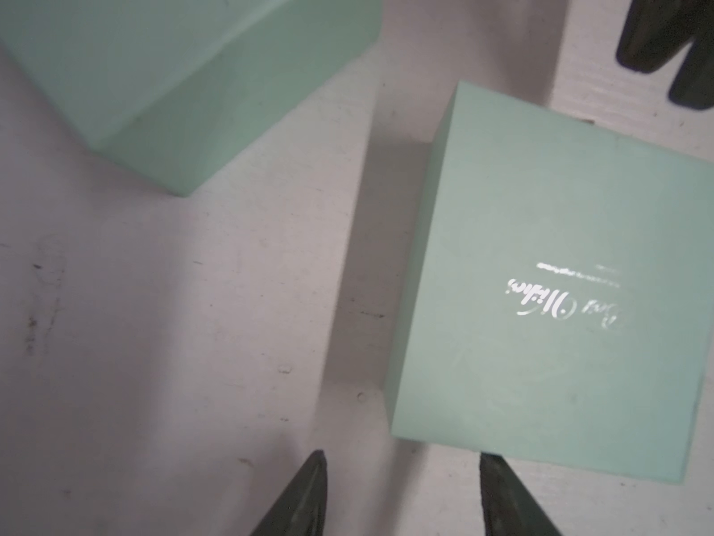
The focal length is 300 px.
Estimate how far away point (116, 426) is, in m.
0.101
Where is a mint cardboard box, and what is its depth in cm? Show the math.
Pixel: (565, 270)
Edge pixels: (529, 460), (593, 126)
Size in pixels = sqrt((593 - 529)^2 + (460 - 126)^2) = 340 px
True size ≈ 9.0 cm
Distance = focal length * true size / size in pixels = 300 * 9.0 / 340 = 7.9 cm
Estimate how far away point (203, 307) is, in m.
0.103
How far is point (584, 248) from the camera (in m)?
0.087
